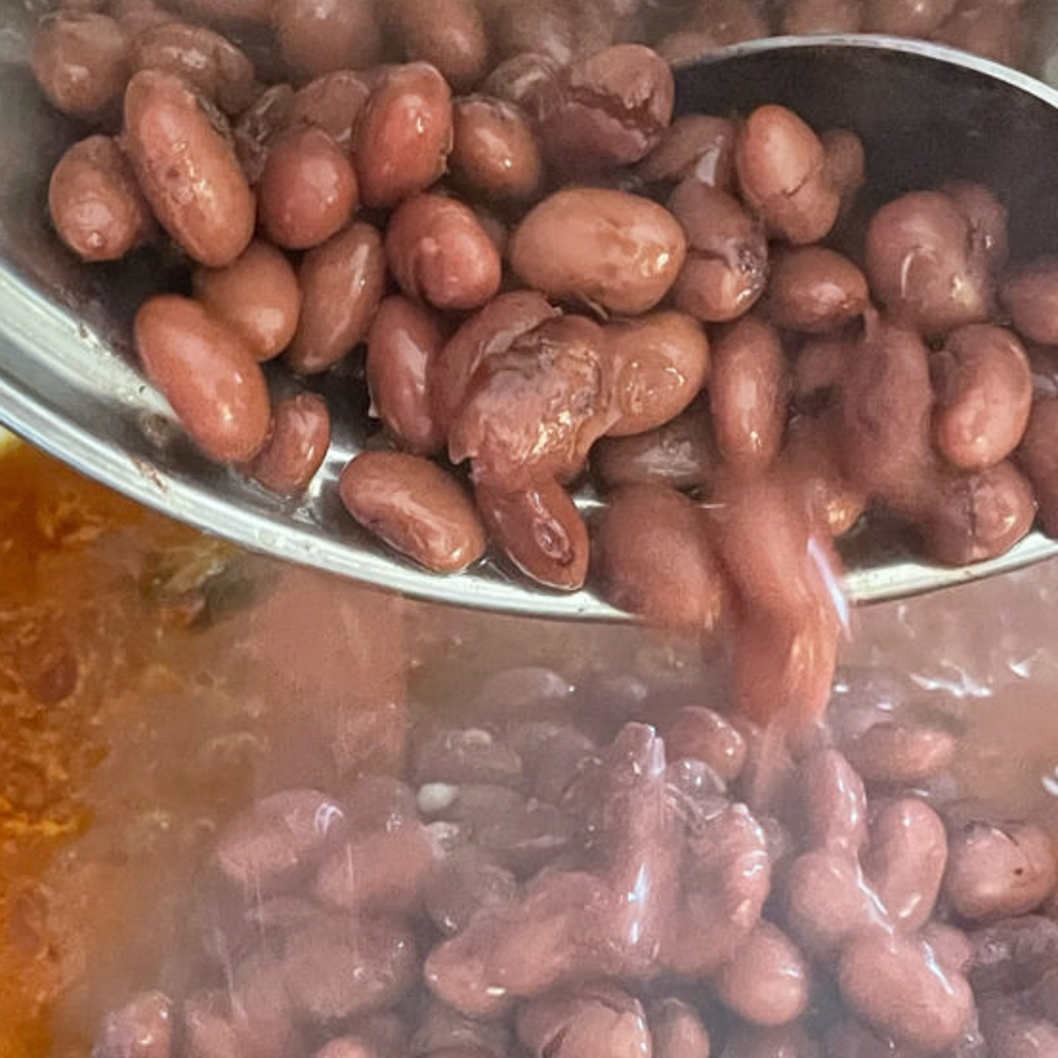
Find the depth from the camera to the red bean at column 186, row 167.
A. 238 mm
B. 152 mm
A
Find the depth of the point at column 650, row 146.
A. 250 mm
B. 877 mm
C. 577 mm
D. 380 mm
A
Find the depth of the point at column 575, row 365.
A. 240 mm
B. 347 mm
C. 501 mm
A
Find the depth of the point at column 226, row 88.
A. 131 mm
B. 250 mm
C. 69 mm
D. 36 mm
B
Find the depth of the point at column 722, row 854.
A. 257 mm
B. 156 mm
A
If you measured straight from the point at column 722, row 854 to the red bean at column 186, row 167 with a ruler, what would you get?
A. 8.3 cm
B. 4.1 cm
A
